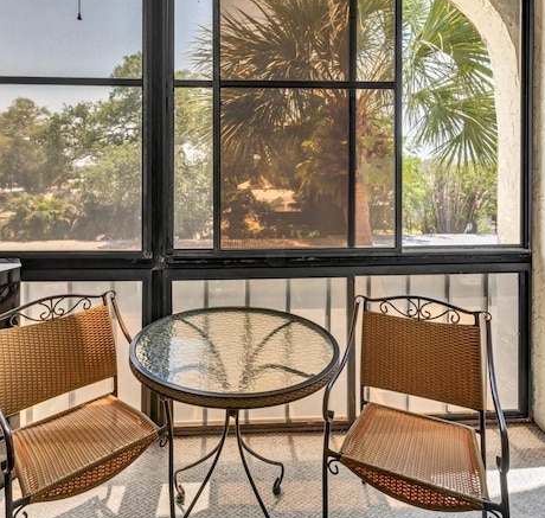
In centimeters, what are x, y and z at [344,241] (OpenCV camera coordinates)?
(38, -10, 223)

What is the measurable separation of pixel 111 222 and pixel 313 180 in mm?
1074

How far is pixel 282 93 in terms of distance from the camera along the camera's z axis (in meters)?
2.10

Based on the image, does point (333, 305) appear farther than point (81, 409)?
Yes

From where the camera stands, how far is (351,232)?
2226 millimetres

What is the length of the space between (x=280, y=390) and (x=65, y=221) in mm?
1482

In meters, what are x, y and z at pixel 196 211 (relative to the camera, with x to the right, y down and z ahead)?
(-0.40, -0.26, 2.18)

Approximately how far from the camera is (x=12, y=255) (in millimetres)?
2083

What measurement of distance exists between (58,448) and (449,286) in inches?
78.6

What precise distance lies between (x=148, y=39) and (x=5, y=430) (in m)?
1.79

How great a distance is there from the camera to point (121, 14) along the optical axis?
2.03m

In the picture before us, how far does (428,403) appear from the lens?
2415 mm

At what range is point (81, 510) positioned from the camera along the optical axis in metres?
1.80

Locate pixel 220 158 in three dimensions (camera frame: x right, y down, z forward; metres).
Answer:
(-0.27, -0.52, 2.11)

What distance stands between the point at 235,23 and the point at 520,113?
162 cm

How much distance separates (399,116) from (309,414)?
5.47ft

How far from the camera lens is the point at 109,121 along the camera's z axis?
2.09 metres

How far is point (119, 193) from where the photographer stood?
7.03ft

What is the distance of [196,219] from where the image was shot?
7.18ft

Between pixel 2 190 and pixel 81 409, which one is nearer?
pixel 81 409
